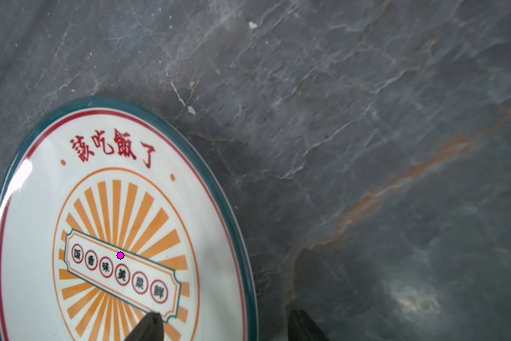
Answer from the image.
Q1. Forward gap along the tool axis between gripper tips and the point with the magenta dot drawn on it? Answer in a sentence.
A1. The gripper's remaining advance to be level with the point with the magenta dot drawn on it is 1.8 inches.

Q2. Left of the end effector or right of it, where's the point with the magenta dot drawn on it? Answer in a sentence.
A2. Aligning the TCP with the point with the magenta dot drawn on it requires a shift to the left.

